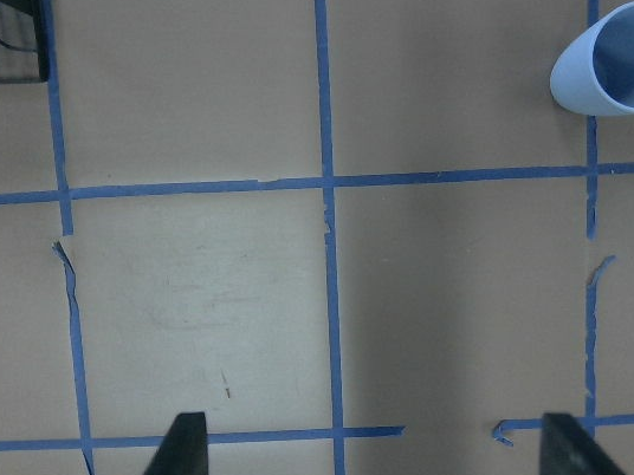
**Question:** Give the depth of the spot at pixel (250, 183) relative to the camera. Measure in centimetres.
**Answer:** About 49.8 centimetres.

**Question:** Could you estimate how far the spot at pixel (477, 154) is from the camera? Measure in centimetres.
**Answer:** Around 49.1 centimetres.

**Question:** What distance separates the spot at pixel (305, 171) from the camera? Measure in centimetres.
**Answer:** That's 49.6 centimetres.

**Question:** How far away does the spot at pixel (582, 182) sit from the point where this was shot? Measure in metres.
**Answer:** About 0.493 metres from the camera.

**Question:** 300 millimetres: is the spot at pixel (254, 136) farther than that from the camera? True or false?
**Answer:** true

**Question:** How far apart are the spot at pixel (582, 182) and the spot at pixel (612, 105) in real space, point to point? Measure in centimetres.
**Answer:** approx 11.9 centimetres

